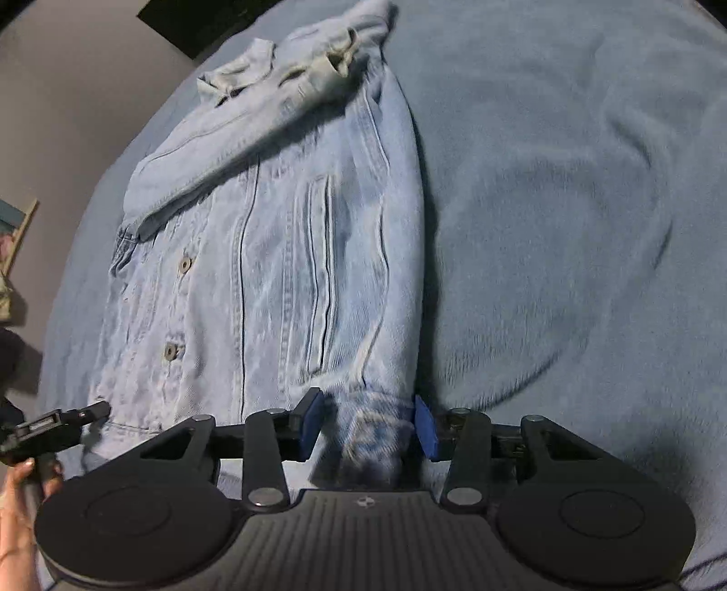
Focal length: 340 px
(1) Which has the larger depth value, the spot at (386, 135) or the spot at (602, 359)?
A) the spot at (386, 135) B) the spot at (602, 359)
Solution: A
(2) How much extra distance from the camera does the spot at (425, 261) have compared with the spot at (423, 547)?
A) 58 mm B) 97 mm C) 35 mm D) 160 mm
Solution: D
(3) the depth at the spot at (253, 314)?
A) 414 mm B) 257 mm
Solution: B
(4) How far does the camera sit from the spot at (268, 300)?
A) 65 mm B) 253 mm C) 128 mm D) 499 mm
Solution: B
(5) Report the depth value at the spot at (424, 369).
A) 361 mm B) 186 mm C) 701 mm
Solution: B
(6) Find the real distance, not the image one, between the spot at (424, 369) and the spot at (386, 135).
A) 185 mm B) 125 mm C) 274 mm D) 85 mm
Solution: A
